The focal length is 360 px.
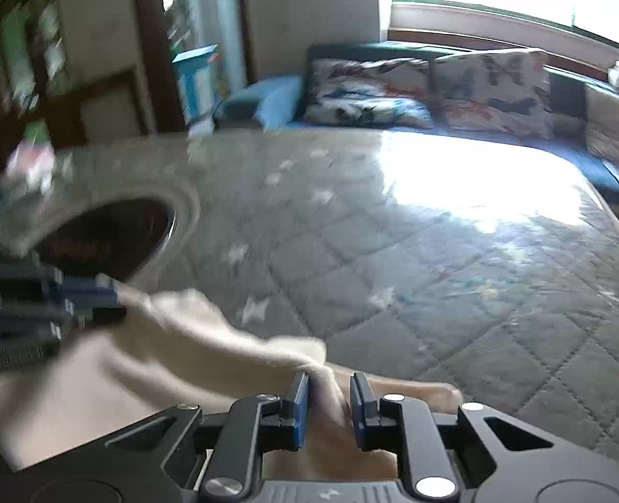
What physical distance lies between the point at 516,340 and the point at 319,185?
25.4cm

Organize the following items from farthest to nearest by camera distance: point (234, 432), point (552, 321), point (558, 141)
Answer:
point (558, 141) > point (552, 321) > point (234, 432)

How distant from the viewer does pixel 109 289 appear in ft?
0.737

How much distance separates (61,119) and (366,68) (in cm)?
227.6

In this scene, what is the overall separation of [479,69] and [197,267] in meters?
1.769

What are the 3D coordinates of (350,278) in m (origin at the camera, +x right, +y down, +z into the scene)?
(0.030, 0.019, 0.255)

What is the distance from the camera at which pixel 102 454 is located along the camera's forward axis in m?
0.056

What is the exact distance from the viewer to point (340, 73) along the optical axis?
166.7cm

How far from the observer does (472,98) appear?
1.531 m

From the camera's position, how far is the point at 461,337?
0.665ft

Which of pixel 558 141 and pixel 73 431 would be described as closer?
pixel 73 431

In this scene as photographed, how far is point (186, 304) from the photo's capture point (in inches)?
8.99

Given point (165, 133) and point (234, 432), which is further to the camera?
point (165, 133)

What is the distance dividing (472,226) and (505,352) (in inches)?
5.58

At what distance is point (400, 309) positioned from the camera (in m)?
0.227

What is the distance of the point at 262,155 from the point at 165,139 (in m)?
0.258

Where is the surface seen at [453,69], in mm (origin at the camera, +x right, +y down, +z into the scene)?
(697, -939, 1524)

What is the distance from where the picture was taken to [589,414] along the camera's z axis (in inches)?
5.58

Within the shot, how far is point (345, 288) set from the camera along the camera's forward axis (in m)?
0.248

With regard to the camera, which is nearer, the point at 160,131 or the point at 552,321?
the point at 552,321

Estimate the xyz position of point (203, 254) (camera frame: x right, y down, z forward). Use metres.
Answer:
(-0.091, 0.002, 0.297)

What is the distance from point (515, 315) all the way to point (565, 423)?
86 millimetres

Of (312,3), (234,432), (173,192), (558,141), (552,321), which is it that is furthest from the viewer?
(312,3)
